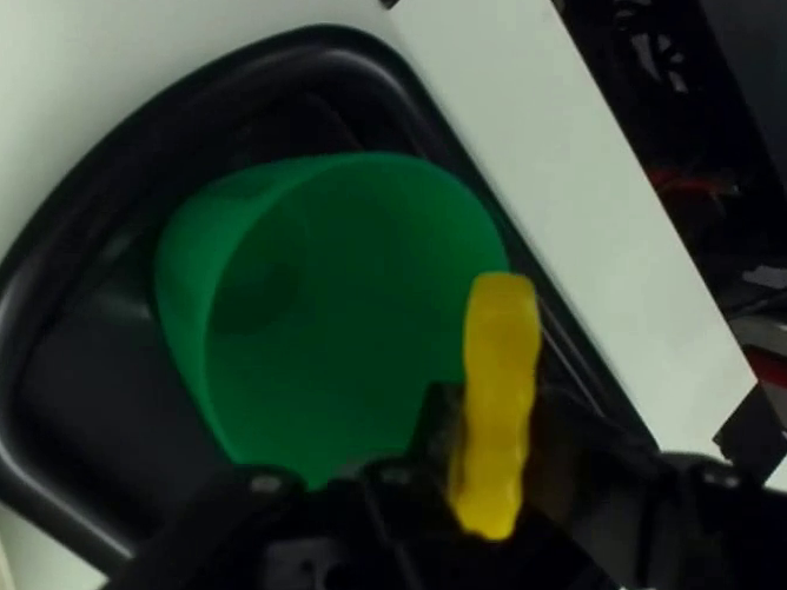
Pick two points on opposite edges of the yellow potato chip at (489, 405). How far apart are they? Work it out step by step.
True size ≈ 1.2 cm
Opposite edges: (464, 403), (533, 410)
Size in the image = sqrt((533 - 464)^2 + (410 - 403)^2) = 69 px
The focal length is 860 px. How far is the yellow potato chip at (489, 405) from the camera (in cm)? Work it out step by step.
Distance from the camera = focal length * true size / size in the image = 860 * 1.2 / 69 = 15.0 cm
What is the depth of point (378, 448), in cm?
21.3
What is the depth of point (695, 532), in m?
0.108
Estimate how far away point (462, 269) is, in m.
0.210
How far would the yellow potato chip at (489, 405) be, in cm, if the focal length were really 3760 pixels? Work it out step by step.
Distance from the camera = focal length * true size / size in the image = 3760 * 1.2 / 69 = 65.4 cm
